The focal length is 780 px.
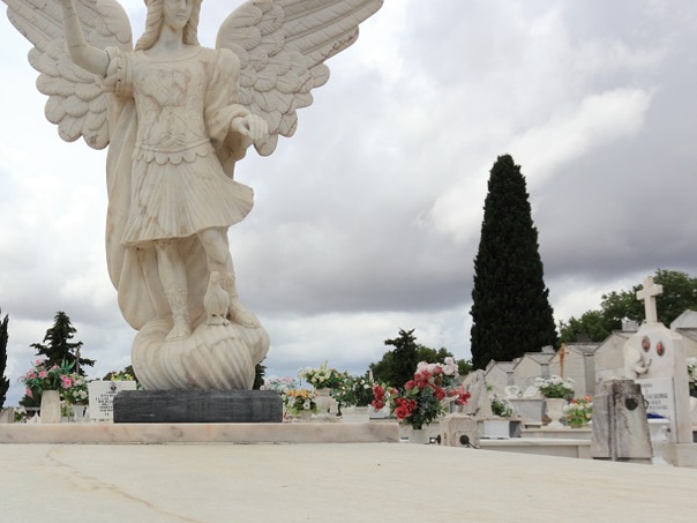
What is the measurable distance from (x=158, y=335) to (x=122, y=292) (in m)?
0.51

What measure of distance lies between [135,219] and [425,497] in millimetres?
3948

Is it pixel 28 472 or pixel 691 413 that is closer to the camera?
pixel 28 472

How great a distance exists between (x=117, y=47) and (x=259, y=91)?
125 cm

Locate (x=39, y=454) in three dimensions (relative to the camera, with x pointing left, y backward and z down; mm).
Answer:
(1471, -3544, 927)

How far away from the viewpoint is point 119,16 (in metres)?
6.20

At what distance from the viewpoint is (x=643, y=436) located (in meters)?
7.82

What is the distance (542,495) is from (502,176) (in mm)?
27372

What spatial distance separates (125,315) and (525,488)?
4388 mm

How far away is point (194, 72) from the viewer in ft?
18.5

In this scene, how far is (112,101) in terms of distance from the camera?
5993 mm

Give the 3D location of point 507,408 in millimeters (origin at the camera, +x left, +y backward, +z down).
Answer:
(-2656, -14434, 2541)

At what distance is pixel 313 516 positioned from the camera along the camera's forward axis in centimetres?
182

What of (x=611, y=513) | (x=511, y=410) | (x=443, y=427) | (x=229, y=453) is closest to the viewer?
(x=611, y=513)

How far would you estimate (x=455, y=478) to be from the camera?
2.77 metres

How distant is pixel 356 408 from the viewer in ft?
39.6

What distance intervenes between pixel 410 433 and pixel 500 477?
7.70 m

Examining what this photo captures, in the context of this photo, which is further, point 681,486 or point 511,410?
point 511,410

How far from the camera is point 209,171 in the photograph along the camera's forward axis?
568 cm

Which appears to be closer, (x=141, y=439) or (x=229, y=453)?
(x=229, y=453)

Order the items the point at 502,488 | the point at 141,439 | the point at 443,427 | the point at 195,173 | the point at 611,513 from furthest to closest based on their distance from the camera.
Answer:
the point at 443,427
the point at 195,173
the point at 141,439
the point at 502,488
the point at 611,513

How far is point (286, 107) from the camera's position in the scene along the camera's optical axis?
6583 millimetres

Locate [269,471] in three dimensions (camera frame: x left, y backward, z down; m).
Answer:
(0.29, -2.83, 0.76)
